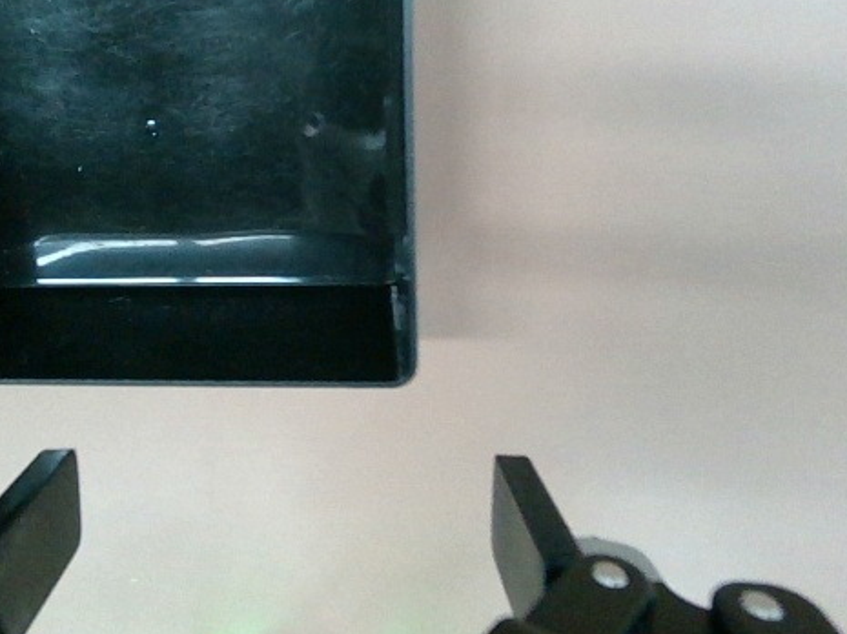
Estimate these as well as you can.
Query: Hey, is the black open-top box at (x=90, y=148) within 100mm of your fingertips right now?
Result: no
